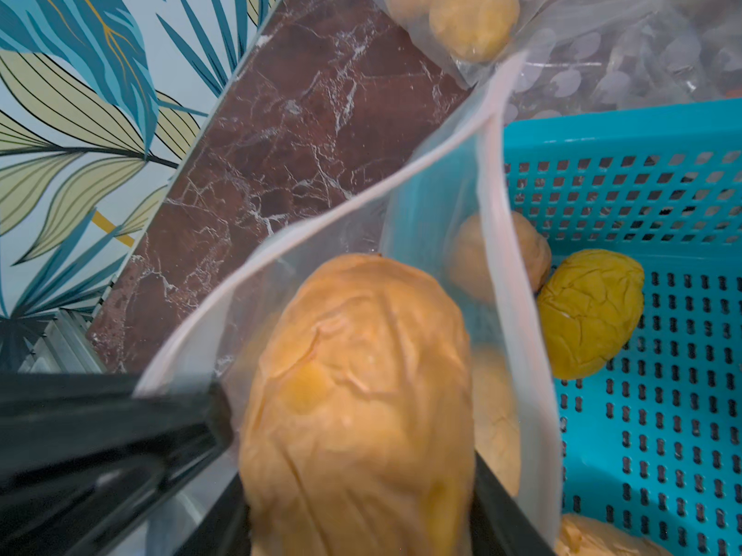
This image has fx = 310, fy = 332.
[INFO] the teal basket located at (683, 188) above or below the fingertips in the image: above
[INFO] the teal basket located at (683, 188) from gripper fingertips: 23 centimeters
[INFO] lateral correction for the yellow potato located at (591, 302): right
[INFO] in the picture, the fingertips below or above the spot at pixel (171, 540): above
